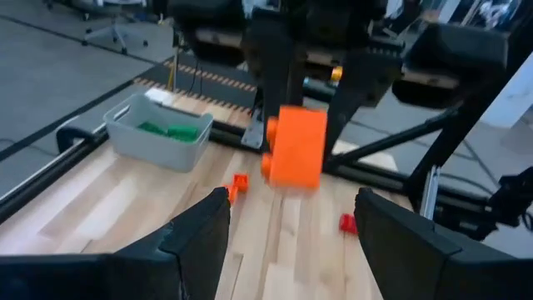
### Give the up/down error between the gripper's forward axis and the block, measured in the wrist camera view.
In the eye-in-hand camera, the up/down gap between the gripper's aim and the block is 0.8 inches up.

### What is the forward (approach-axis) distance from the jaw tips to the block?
The forward offset of the block from the gripper's fingertips along the tool axis is 0.4 inches.

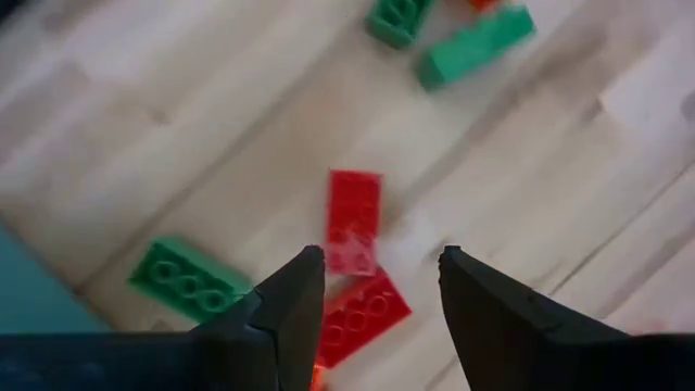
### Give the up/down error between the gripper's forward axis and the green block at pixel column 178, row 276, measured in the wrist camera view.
In the eye-in-hand camera, the up/down gap between the gripper's aim and the green block at pixel column 178, row 276 is 2.2 inches down.

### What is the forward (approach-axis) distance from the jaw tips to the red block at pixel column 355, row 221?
The forward offset of the red block at pixel column 355, row 221 from the gripper's fingertips along the tool axis is 4.0 inches.

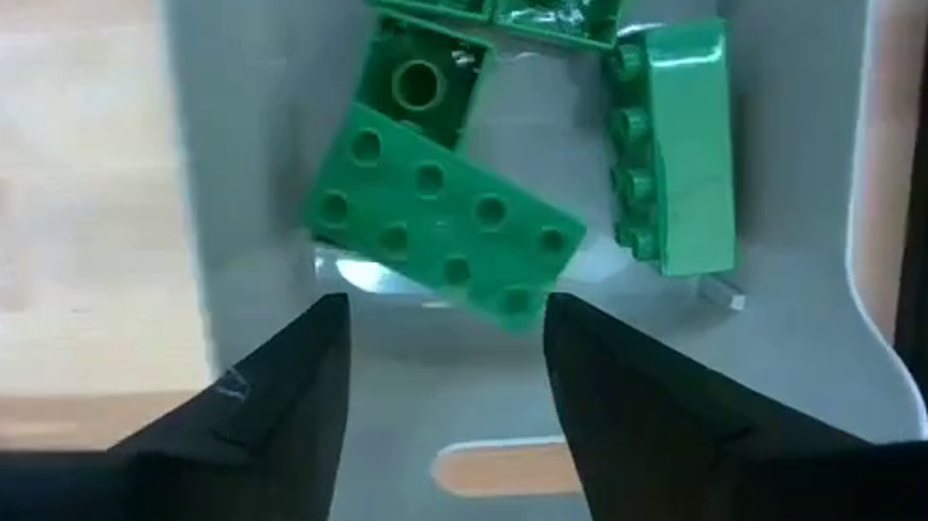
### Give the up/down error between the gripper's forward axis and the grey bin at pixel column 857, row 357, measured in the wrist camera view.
In the eye-in-hand camera, the up/down gap between the gripper's aim and the grey bin at pixel column 857, row 357 is 0.9 inches down.

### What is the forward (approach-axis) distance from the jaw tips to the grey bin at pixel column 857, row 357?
The forward offset of the grey bin at pixel column 857, row 357 from the gripper's fingertips along the tool axis is 0.9 inches.

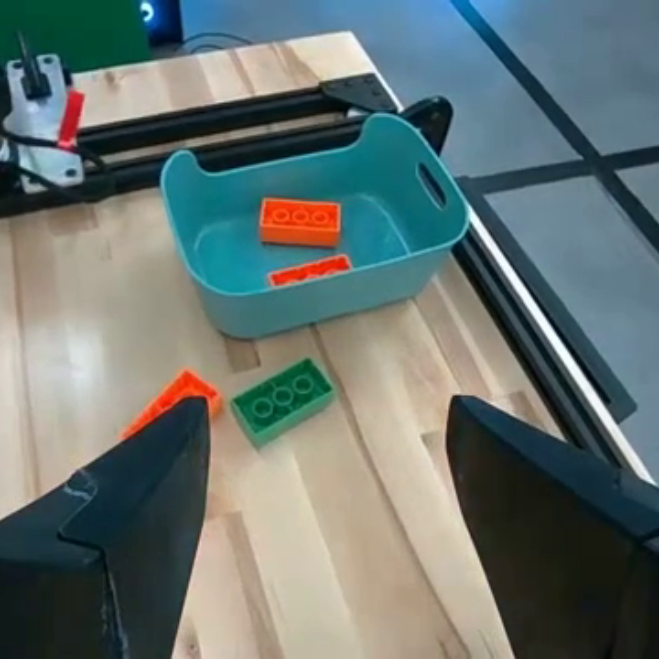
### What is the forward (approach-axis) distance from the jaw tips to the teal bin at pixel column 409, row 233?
The forward offset of the teal bin from the gripper's fingertips along the tool axis is 15.6 inches.

